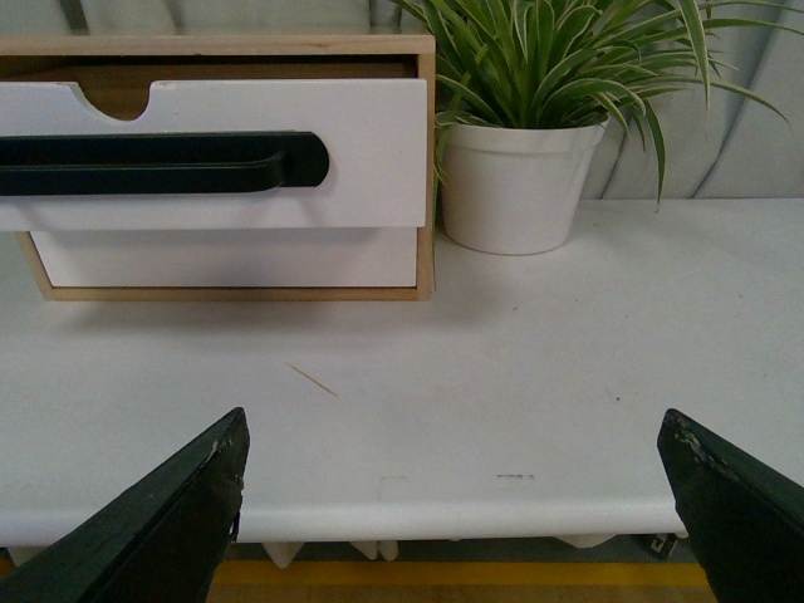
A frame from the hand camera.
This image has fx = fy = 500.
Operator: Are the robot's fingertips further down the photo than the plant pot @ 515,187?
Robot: yes
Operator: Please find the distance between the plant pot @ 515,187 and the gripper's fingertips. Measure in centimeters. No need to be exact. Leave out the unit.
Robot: 41
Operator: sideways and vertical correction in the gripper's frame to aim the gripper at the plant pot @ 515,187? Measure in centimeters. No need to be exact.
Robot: 10 to the right, 7 down
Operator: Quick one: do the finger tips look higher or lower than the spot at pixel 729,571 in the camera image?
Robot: higher
